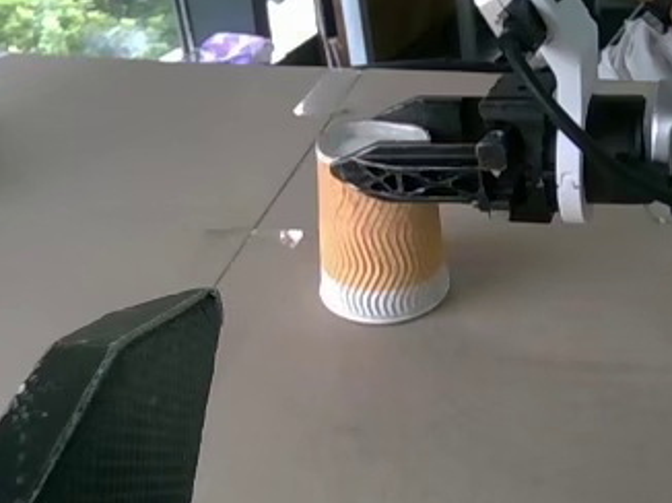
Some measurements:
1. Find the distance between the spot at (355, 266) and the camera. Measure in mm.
403 mm
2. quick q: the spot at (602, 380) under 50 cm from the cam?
yes
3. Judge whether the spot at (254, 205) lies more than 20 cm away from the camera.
yes
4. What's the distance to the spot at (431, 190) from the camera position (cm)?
35.2 cm
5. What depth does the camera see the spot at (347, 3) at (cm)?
112.8 cm
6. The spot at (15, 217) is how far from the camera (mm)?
522 mm
